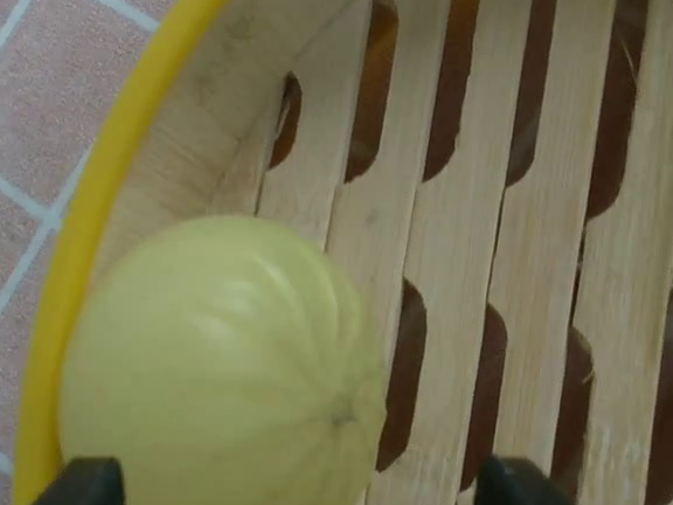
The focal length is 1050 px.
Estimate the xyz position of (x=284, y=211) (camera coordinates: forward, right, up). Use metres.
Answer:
(0.192, -0.009, 0.008)

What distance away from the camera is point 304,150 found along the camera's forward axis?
0.194m

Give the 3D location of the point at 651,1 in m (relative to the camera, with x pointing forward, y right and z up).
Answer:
(0.191, 0.055, 0.044)

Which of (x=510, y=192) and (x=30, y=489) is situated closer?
(x=30, y=489)

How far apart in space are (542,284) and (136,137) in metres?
0.073

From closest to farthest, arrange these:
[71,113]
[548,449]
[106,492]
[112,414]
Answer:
[106,492], [112,414], [548,449], [71,113]

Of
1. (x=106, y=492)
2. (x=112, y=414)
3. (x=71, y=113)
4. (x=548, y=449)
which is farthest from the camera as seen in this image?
(x=71, y=113)

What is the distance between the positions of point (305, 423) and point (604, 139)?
78 millimetres

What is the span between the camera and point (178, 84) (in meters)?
0.171

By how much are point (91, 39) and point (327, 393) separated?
0.125 m

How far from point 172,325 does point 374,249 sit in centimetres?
4.9

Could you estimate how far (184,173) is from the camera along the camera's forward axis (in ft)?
0.594

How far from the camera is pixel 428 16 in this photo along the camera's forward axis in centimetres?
19.7

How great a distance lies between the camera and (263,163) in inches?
7.62

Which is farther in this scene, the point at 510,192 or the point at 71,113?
the point at 71,113

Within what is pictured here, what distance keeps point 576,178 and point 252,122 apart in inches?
2.30

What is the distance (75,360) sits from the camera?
0.504 ft

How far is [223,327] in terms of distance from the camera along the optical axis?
0.152 m

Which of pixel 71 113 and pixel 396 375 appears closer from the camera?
pixel 396 375

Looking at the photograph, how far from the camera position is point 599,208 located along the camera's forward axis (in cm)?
18.8

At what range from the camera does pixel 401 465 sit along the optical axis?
18.0 cm

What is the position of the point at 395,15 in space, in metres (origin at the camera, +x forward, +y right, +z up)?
(0.203, 0.011, 0.045)

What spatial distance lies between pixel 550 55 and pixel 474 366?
2.25 inches
